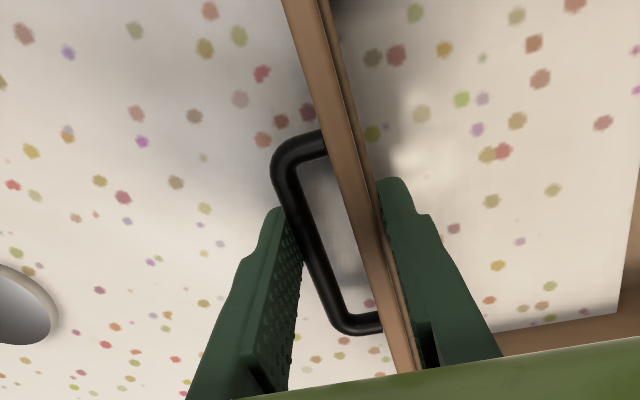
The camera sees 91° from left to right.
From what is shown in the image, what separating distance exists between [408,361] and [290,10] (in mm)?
135

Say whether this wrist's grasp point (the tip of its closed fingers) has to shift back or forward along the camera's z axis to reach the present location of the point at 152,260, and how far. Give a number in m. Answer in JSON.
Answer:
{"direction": "forward", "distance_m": 0.020}

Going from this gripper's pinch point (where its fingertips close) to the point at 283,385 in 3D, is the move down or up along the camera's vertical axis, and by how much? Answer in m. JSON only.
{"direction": "down", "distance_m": 0.048}

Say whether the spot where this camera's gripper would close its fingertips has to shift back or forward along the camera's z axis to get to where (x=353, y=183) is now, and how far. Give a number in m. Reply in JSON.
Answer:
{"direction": "back", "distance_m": 0.050}

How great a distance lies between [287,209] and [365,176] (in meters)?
0.03

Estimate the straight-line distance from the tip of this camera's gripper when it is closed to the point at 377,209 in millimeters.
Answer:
34

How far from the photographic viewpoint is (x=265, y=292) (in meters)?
0.09

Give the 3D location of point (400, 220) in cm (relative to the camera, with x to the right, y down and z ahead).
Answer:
(2.4, 0.6, 9.7)

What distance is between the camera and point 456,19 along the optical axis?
11.1 cm

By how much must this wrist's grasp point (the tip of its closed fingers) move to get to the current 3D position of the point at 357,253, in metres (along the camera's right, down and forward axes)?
(0.010, 0.026, 0.013)

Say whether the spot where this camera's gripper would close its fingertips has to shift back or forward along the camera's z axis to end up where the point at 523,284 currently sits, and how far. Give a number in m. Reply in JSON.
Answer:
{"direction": "forward", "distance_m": 0.018}

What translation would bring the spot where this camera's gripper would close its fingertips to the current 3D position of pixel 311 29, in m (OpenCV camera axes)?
(-0.010, -0.042, -0.069)

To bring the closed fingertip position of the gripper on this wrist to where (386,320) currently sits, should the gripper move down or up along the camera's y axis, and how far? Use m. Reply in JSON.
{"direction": "down", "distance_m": 0.046}

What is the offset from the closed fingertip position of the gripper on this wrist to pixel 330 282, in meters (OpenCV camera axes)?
(-0.004, 0.034, -0.013)

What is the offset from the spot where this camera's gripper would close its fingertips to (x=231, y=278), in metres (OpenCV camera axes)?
(-0.056, 0.042, 0.024)

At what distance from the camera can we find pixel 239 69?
0.12 metres

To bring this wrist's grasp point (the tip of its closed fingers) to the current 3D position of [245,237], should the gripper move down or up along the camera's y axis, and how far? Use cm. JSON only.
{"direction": "down", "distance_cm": 1.8}

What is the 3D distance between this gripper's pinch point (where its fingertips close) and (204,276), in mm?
84

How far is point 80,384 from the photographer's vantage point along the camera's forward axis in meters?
0.22
